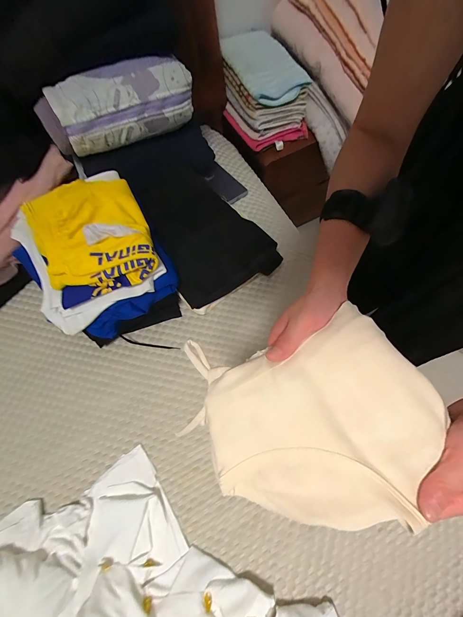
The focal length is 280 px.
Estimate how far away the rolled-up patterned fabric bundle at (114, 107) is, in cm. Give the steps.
Edge pixels: (43, 125), (191, 79)
Actual span ≈ 31.8 cm
Span in the image = sqrt((191 - 43)^2 + (125 - 79)^2) = 155 px
Depth = focal length * actual span / span in the image = 280 * 31.8 / 155 = 57.4 cm
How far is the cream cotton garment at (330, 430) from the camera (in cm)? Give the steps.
Edge pixels: (178, 433), (446, 433)
Actual span ≈ 24.8 cm
Span in the image = 446 - 178 = 268 px
Depth = focal length * actual span / span in the image = 280 * 24.8 / 268 = 25.9 cm
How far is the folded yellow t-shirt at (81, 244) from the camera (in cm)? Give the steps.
Edge pixels: (70, 182), (113, 290)
Actual span ≈ 23.0 cm
Span in the image = sqrt((113 - 70)^2 + (290 - 182)^2) = 116 px
Depth = focal length * actual span / span in the image = 280 * 23.0 / 116 = 55.5 cm
